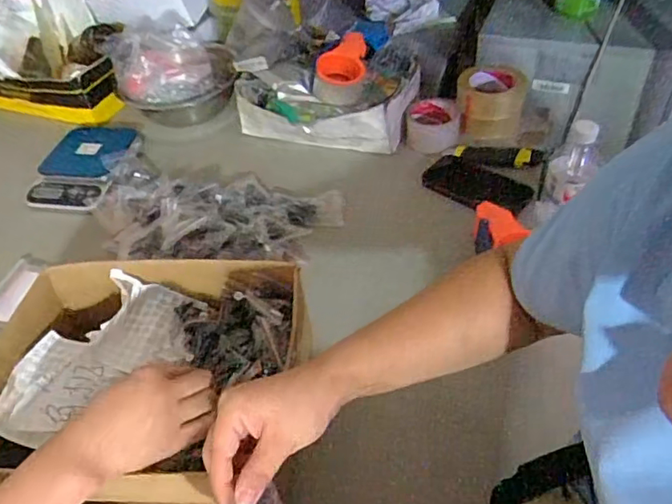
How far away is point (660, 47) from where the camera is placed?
103.3 cm

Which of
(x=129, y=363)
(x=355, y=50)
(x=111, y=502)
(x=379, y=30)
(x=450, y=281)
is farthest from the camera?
(x=379, y=30)

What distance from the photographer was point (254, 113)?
0.992m

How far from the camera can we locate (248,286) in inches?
26.40

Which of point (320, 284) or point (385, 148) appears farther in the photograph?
point (385, 148)

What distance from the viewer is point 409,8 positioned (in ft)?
4.635

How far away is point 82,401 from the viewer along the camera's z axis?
22.71 inches

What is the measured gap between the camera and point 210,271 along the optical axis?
658mm

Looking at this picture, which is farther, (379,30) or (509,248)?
(379,30)

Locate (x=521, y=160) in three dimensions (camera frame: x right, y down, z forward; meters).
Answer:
(0.310, -0.152, 0.930)

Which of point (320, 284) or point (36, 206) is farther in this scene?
point (36, 206)

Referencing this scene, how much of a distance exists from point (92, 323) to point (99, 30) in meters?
0.708

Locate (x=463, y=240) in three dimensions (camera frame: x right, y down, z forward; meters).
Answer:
(0.192, -0.017, 0.835)

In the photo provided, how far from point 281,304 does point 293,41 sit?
0.630 metres

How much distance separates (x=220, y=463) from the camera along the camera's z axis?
39.6 centimetres

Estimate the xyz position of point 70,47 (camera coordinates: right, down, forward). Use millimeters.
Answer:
(-584, -450, 1226)

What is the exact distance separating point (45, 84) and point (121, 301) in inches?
26.81

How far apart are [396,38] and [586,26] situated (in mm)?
469

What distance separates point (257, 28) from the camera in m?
1.132

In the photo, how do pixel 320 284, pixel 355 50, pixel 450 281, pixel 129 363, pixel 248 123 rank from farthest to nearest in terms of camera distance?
pixel 248 123, pixel 355 50, pixel 320 284, pixel 129 363, pixel 450 281

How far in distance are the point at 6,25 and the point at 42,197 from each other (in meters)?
0.519

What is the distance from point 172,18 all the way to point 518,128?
798 millimetres

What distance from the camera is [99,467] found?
0.439m
